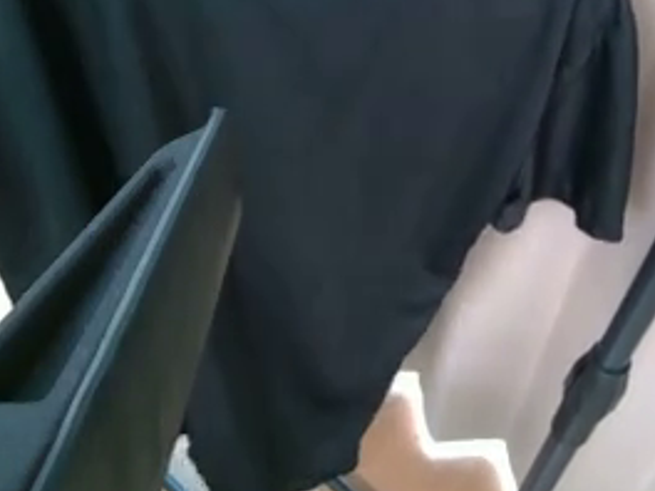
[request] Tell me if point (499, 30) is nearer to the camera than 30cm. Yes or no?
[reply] No.
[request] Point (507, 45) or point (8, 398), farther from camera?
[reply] Point (507, 45).
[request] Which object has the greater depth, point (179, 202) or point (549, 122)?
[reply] Point (549, 122).
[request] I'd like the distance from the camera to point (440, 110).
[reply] 47.4cm.
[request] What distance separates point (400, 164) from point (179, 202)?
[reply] 38.7cm.
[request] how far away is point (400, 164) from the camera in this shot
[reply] 50.5cm.
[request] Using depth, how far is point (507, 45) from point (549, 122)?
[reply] 7.0cm.
